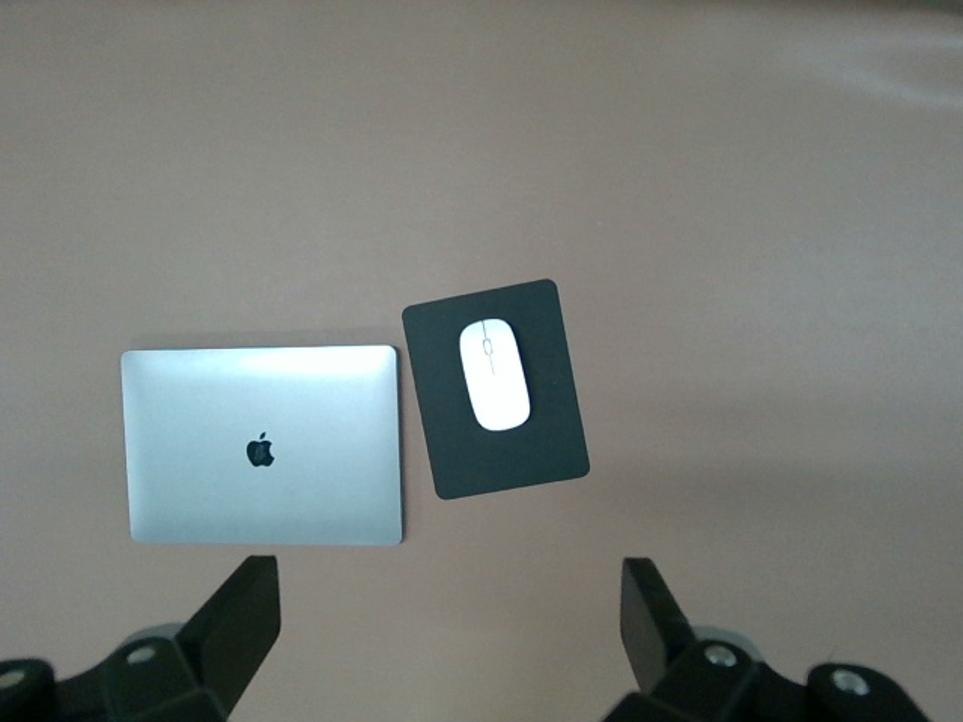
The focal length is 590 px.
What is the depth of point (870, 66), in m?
0.57
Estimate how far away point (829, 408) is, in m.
0.59
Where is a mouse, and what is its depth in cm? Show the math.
Location: (492, 369)
Edge pixels: (481, 321), (507, 429)
Apparent span = √((507 − 481)² + (429 − 321)²) = 111 px
Actual span ≈ 11.4 cm
Distance = focal length × actual span / apparent span = 590 × 11.4 / 111 = 60.6 cm
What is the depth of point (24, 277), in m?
0.65
